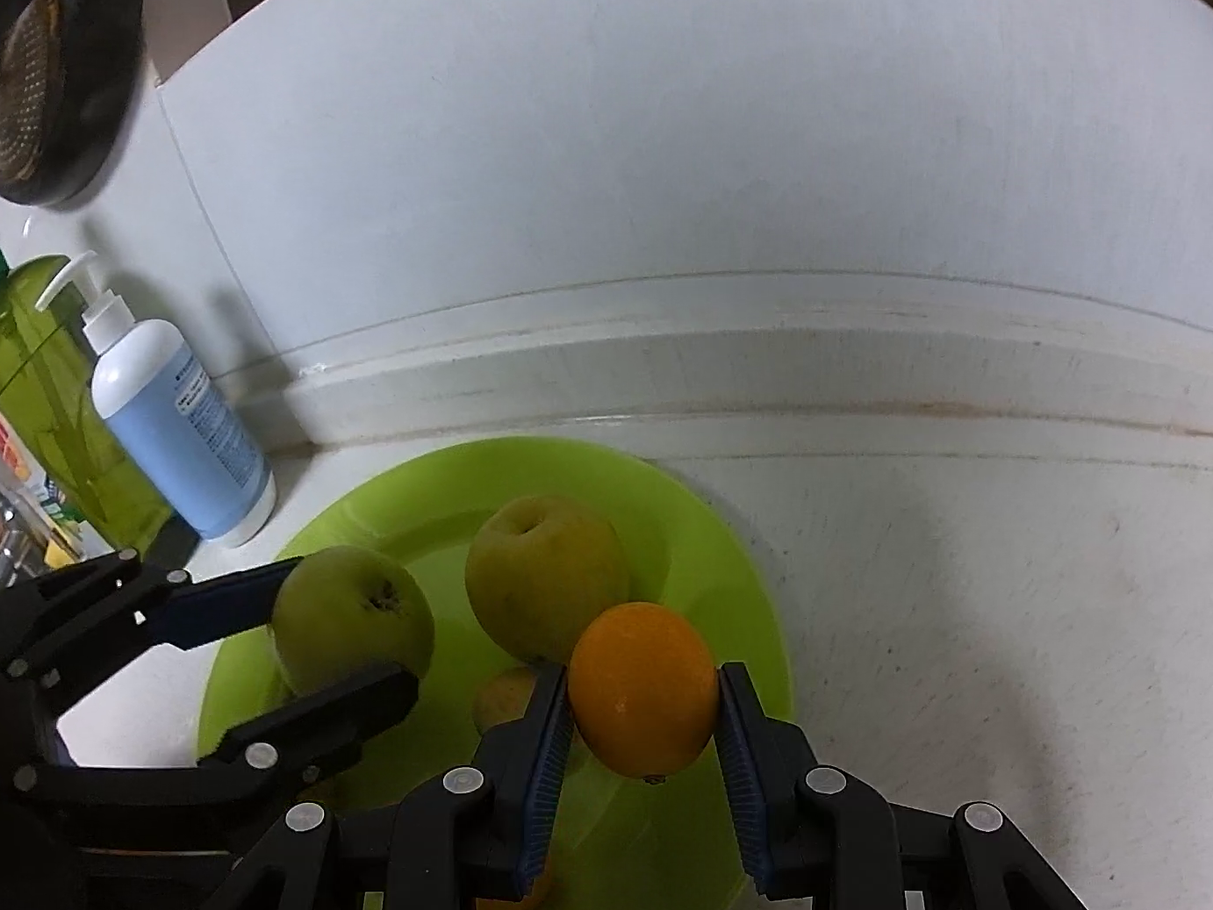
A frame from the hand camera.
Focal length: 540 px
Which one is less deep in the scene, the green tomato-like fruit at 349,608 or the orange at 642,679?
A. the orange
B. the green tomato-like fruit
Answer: A. the orange
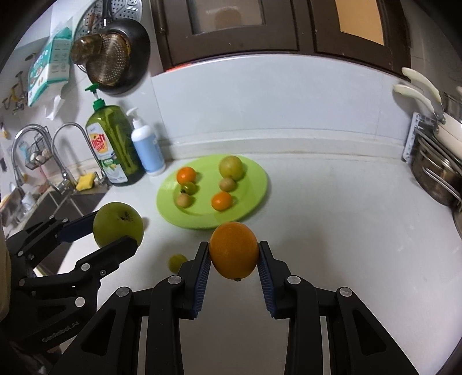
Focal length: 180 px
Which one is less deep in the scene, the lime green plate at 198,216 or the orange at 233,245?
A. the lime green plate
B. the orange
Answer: B. the orange
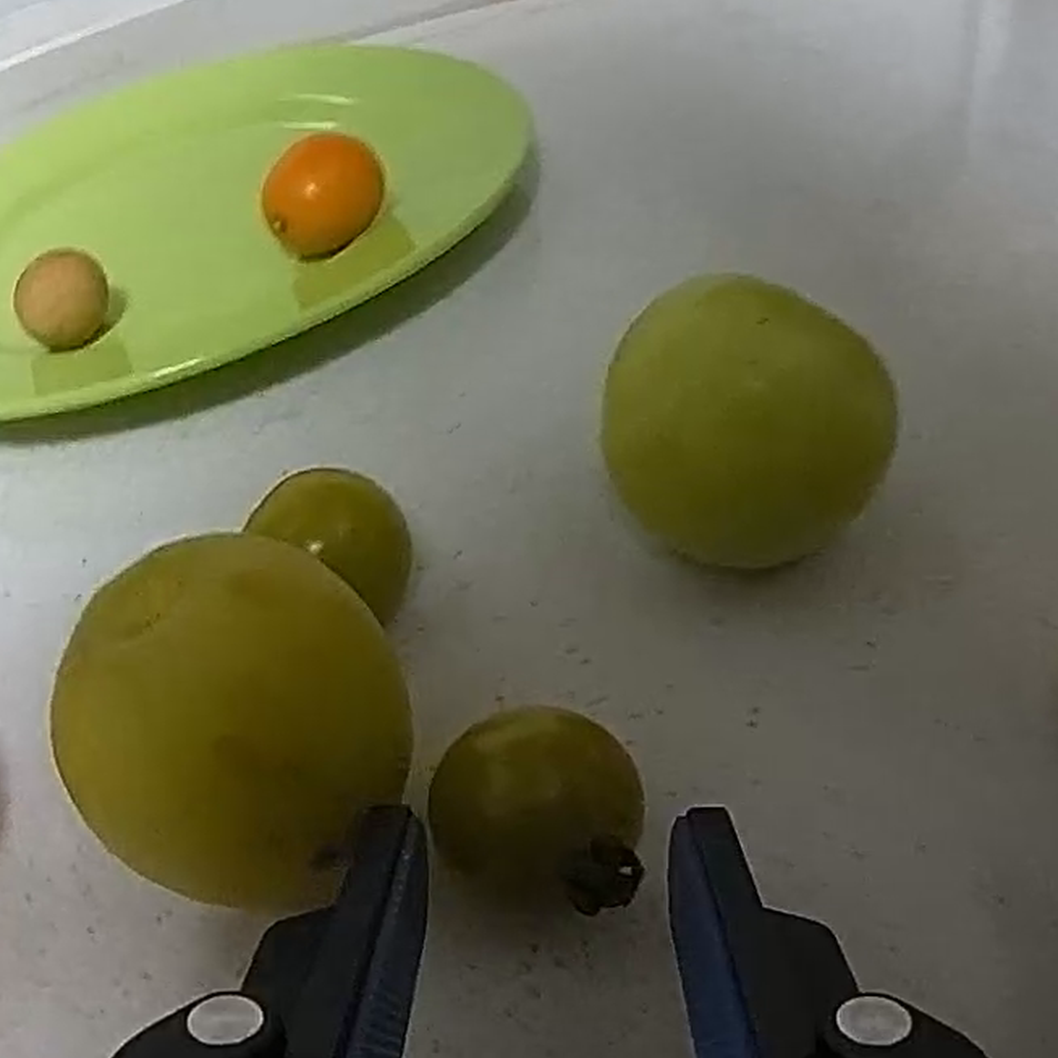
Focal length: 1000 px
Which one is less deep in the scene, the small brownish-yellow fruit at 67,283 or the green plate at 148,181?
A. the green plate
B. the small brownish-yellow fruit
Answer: B. the small brownish-yellow fruit
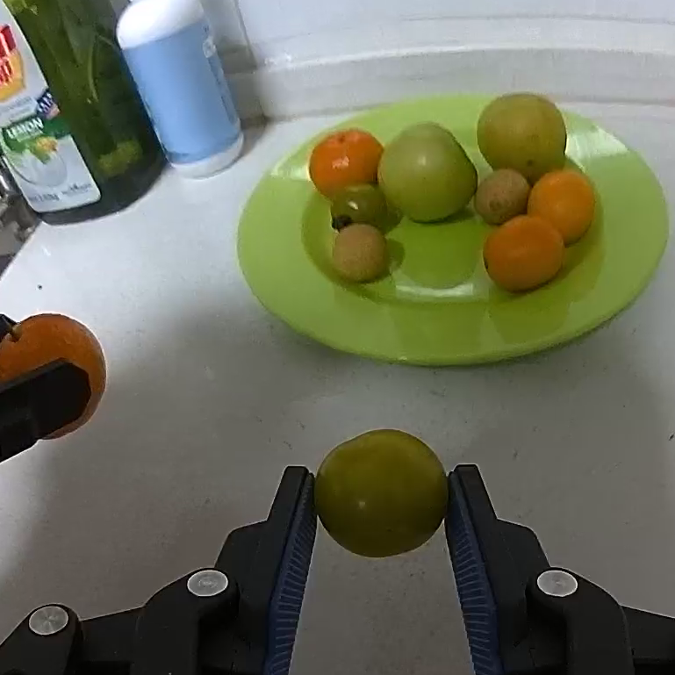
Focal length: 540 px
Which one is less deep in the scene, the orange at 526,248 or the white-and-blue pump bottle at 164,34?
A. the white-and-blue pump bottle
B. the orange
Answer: B. the orange
